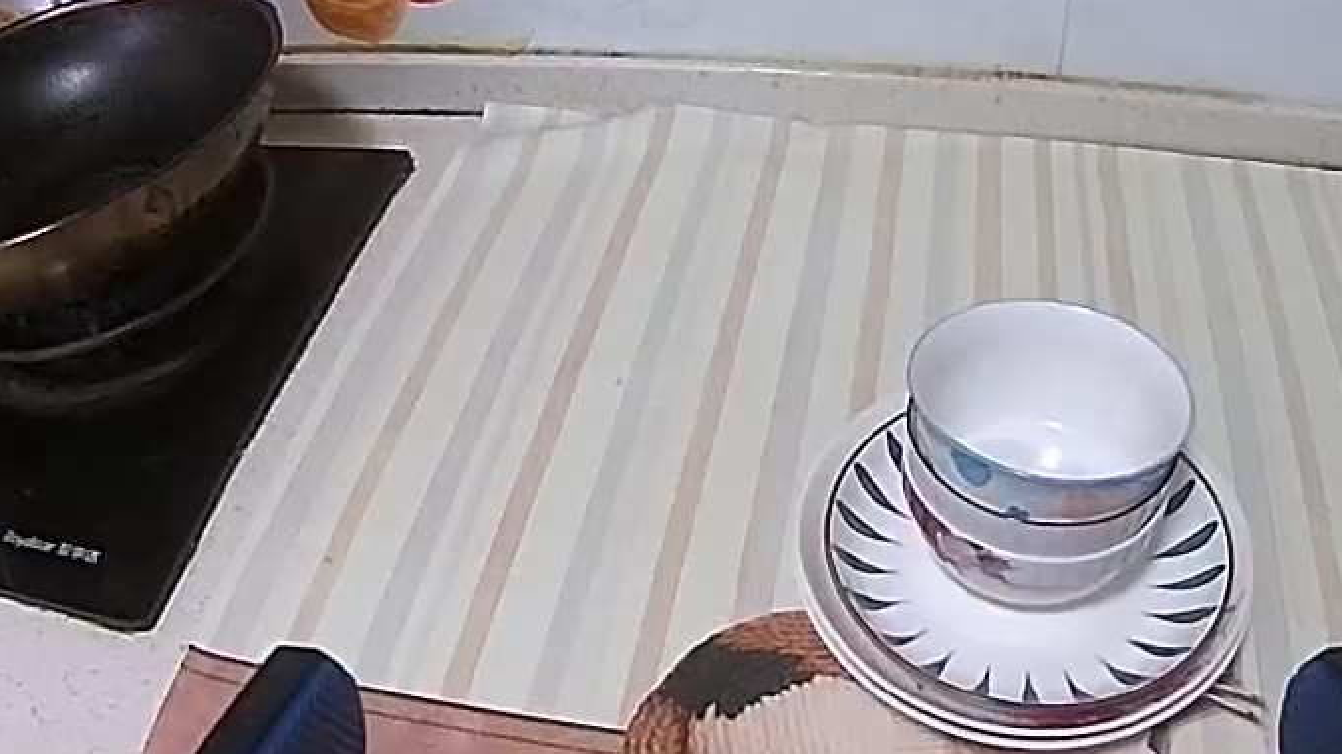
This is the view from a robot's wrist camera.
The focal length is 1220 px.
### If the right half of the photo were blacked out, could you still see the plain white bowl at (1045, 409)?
No

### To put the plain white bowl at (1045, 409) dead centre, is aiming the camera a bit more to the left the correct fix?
No

